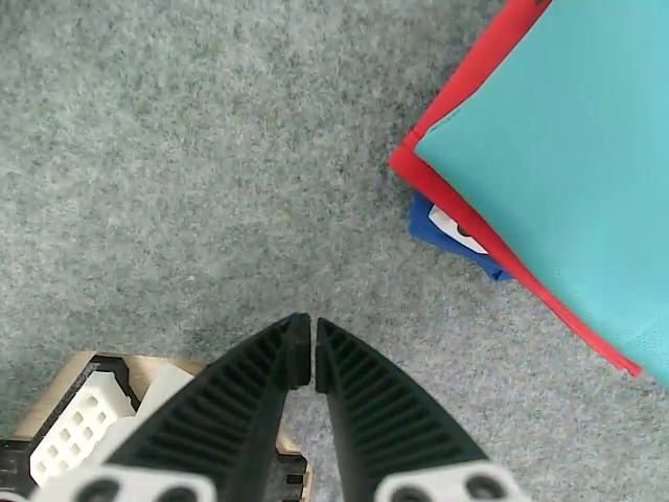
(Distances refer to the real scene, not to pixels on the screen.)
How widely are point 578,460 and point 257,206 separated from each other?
24.3 cm

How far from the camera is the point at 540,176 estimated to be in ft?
0.530

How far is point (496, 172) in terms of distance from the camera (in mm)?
163

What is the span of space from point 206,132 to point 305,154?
0.045 metres

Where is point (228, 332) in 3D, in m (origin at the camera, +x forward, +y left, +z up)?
(0.234, 0.058, -0.040)

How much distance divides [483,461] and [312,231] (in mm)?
156

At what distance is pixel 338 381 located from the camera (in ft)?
0.353

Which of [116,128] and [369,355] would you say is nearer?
[369,355]

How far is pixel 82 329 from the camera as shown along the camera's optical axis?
0.738ft

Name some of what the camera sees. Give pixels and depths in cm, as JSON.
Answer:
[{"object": "teal shirt", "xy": [564, 126], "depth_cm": 15.8}, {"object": "red shirt", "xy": [465, 78], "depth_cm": 18.2}, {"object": "blue shirt", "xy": [424, 221], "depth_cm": 20.9}]

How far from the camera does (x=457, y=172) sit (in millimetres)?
165

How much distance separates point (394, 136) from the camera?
0.219 m

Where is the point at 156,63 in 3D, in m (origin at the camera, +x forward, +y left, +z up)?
(0.199, 0.079, 0.079)

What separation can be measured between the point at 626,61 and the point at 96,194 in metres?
0.213

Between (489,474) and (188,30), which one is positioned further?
(188,30)

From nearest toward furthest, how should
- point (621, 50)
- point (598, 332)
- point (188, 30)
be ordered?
1. point (621, 50)
2. point (598, 332)
3. point (188, 30)

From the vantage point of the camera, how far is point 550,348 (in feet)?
0.859

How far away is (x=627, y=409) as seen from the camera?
280 millimetres
